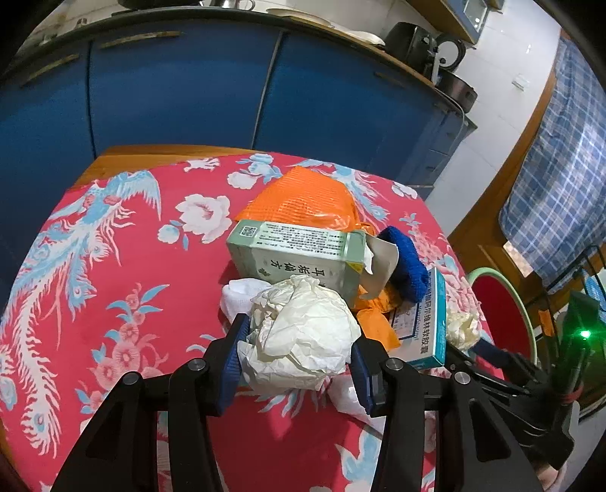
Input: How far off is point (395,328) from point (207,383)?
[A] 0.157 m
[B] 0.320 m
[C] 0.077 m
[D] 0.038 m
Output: A
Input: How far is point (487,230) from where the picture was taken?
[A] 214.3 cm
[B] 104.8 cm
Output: B
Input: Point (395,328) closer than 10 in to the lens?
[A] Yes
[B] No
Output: A
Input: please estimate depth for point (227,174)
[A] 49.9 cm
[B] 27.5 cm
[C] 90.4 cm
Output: B
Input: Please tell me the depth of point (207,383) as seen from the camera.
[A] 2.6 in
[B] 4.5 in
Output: A
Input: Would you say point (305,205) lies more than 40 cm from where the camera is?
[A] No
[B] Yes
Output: A
